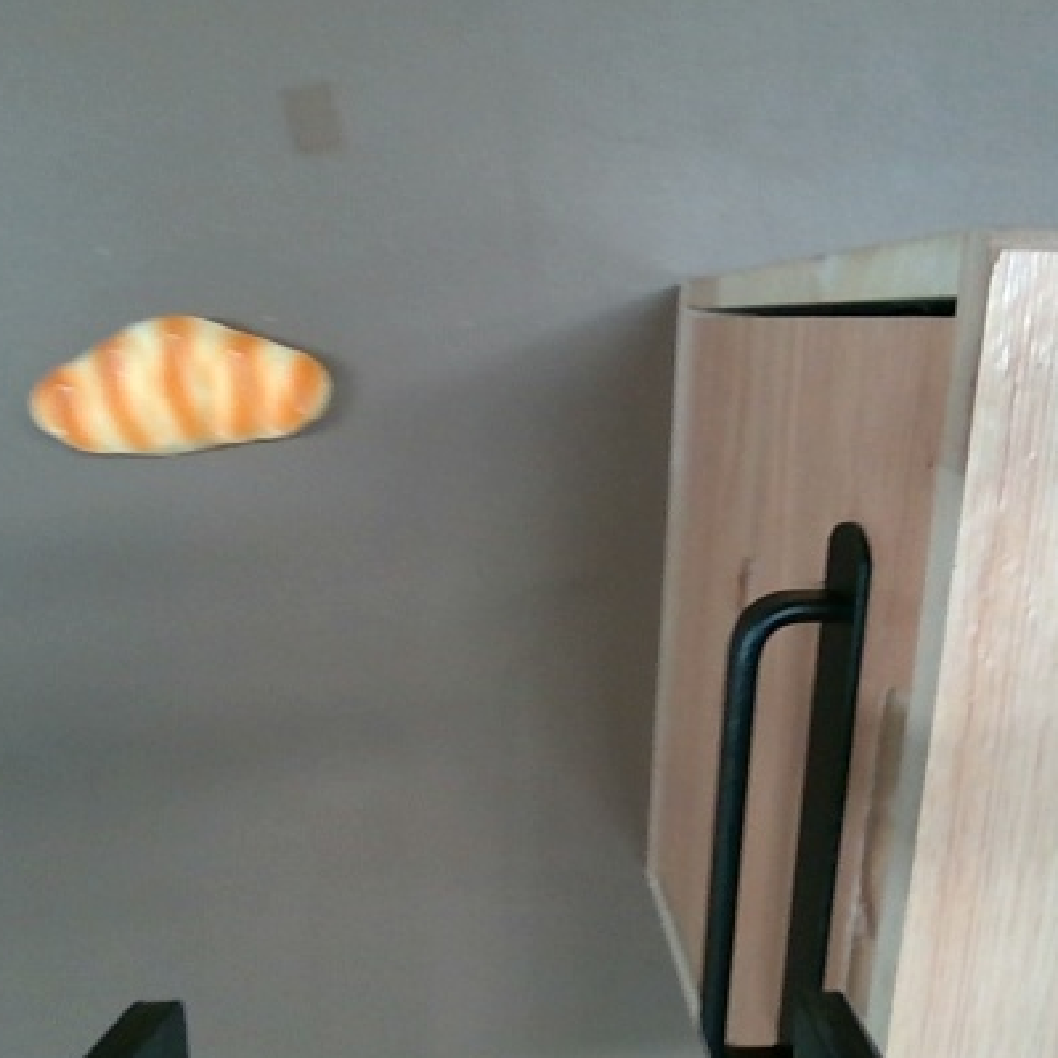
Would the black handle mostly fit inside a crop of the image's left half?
No

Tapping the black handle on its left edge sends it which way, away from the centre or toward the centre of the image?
Away from the centre

